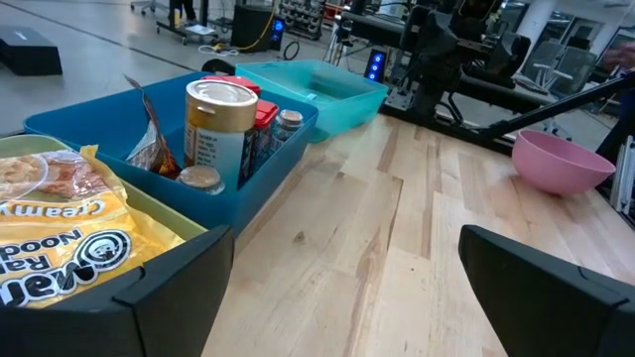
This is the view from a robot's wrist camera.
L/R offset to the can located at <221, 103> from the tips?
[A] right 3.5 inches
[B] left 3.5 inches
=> B
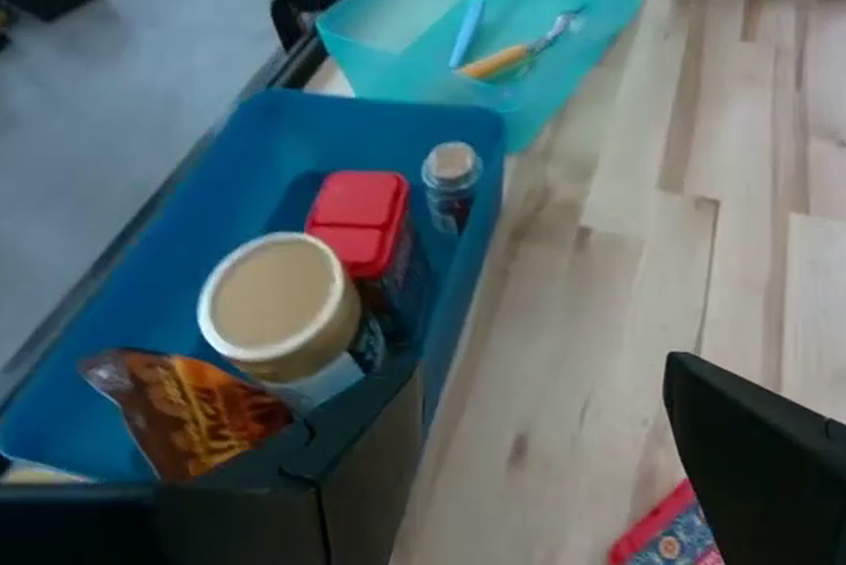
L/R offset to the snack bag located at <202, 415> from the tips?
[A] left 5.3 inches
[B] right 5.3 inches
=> A
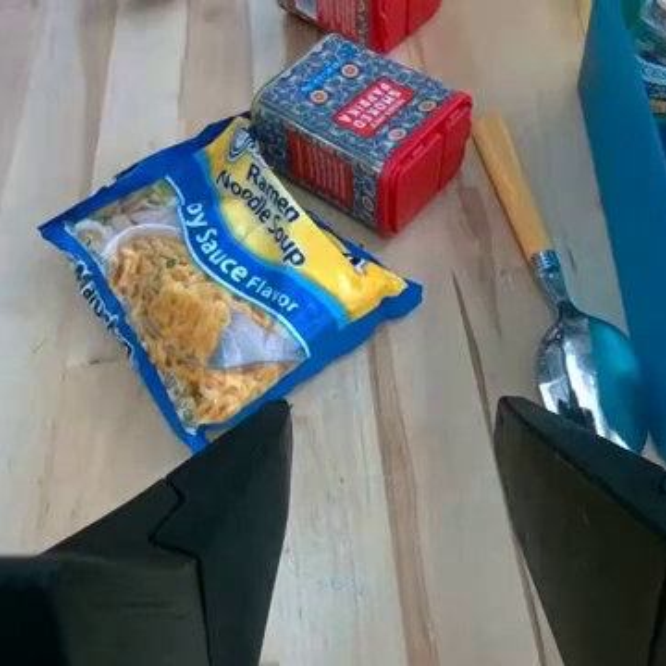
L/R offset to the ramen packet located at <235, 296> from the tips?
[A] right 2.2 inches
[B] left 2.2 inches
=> B
